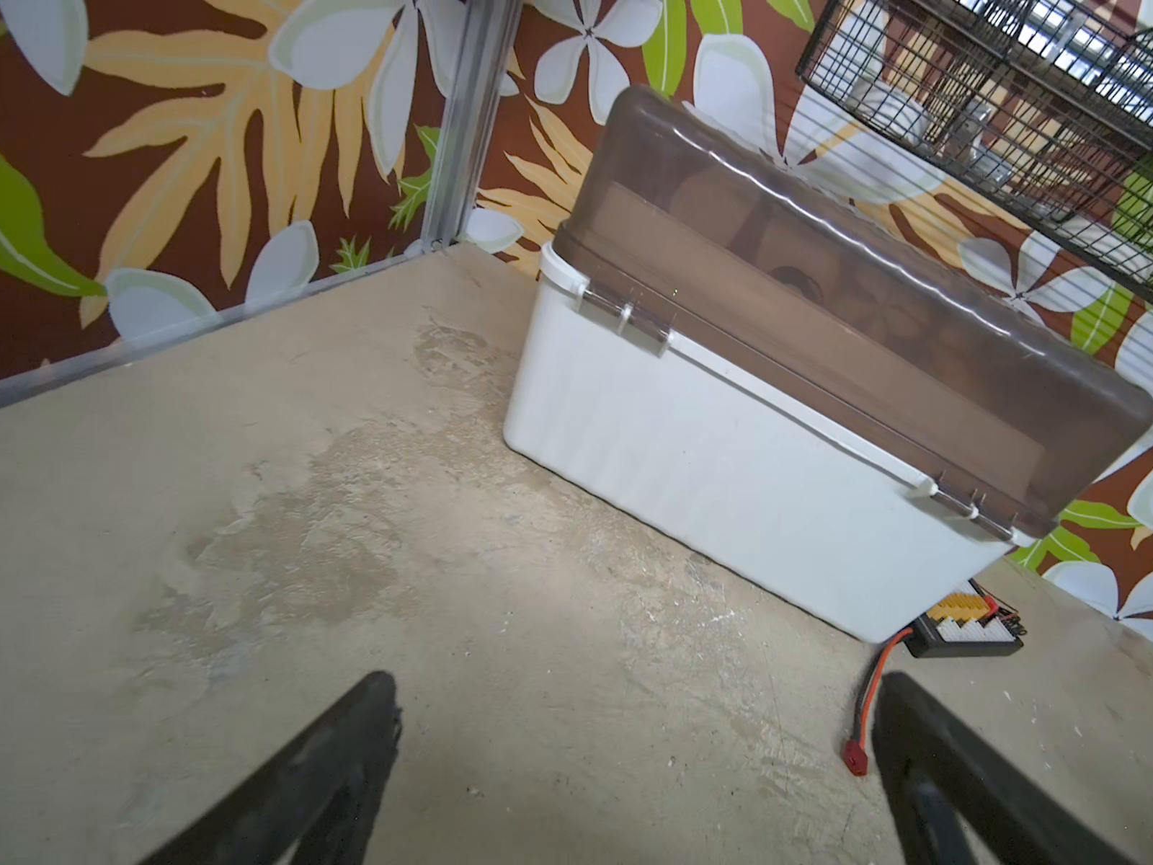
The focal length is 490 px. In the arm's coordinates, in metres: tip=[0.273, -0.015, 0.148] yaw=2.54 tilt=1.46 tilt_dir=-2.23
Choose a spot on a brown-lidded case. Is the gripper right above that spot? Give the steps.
Brown-lidded case: pixel (742, 259)
Going straight down, the gripper lands: below the picture
Error right in the picture ~ 0.042 m
Error up in the picture ~ 0.200 m
Picture right, in the arm's axes = (cos(yaw), sin(yaw)) = (cos(2.54), sin(2.54)) = (-0.824, 0.566)
Picture up, in the arm's axes = (-sin(yaw), cos(yaw)) = (-0.566, -0.824)
Move = error right * picture right + error up * picture up = 0.042 * (-0.824, 0.566) + 0.200 * (-0.566, -0.824) = (-0.148, -0.141) m
Goal = tip + move = (0.273, -0.015) + (-0.148, -0.141) = (0.125, -0.156) m
Length of the move = sqrt((-0.148)**2 + (-0.141)**2) = 0.204 m
Lined up (within 0.02 m)? 0.204 >= 0.02, so no
